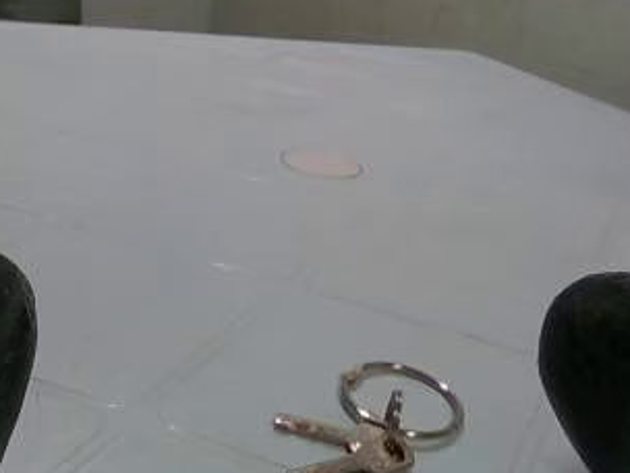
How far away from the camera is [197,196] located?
1.469 ft

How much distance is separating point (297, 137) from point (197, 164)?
0.102 meters

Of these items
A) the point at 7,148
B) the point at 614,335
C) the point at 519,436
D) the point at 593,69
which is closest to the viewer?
the point at 614,335

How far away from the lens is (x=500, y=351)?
343 mm

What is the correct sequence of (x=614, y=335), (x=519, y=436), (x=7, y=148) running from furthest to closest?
(x=7, y=148), (x=519, y=436), (x=614, y=335)

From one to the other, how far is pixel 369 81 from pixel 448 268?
15.98 inches

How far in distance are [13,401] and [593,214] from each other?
0.479 meters

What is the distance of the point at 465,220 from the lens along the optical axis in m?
0.477

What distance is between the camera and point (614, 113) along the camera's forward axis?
2.757ft

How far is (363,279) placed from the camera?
0.386 meters

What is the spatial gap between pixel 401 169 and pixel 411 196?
0.048 metres

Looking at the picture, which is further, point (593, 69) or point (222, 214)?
point (593, 69)

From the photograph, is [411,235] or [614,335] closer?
[614,335]

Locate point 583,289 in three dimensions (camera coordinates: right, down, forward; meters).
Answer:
(0.031, 0.006, 0.099)

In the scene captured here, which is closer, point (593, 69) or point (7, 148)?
point (7, 148)

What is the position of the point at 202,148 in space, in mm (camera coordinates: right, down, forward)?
(-72, -56, 524)

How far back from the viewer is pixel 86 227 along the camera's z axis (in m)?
0.388

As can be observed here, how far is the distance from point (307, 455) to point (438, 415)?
2.17 inches

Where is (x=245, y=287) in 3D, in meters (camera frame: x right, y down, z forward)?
(-0.030, 0.021, 0.359)

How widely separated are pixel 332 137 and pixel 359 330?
0.887 feet

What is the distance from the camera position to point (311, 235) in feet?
1.384

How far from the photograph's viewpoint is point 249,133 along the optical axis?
0.568 m

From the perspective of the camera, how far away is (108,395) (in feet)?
0.889
